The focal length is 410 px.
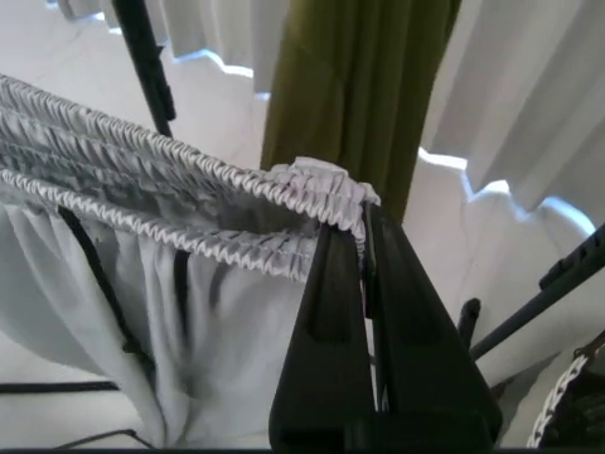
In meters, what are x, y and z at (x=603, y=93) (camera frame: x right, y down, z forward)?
(0.683, -0.303, 0.885)

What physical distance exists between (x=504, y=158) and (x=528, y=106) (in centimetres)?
17.6

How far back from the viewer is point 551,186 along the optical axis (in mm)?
1102

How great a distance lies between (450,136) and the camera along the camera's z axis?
4.109 ft

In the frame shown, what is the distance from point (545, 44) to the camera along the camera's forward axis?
2.968 feet

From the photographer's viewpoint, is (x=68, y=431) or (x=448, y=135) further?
(x=448, y=135)

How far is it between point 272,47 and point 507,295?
104.1 cm

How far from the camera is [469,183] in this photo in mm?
1279

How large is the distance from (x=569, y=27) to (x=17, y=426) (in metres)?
1.44

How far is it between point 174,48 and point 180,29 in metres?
0.08

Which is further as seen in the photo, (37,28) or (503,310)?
(37,28)

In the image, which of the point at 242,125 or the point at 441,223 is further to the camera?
the point at 242,125

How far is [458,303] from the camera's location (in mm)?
1060

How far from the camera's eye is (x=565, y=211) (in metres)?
1.21

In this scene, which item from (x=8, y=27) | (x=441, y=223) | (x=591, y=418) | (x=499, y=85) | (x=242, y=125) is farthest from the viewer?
(x=8, y=27)

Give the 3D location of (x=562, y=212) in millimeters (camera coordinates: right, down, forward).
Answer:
(804, -45, 1215)

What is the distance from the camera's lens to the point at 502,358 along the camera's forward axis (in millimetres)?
985

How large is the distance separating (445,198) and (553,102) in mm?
398

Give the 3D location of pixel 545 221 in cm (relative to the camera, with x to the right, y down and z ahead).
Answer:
(74.6, -1.8, 121.4)

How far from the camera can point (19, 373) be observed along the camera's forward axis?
928 millimetres

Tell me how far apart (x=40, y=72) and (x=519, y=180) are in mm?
1690

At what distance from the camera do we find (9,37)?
5.328 ft

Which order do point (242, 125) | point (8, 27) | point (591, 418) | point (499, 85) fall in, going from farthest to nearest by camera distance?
point (8, 27) → point (242, 125) → point (499, 85) → point (591, 418)
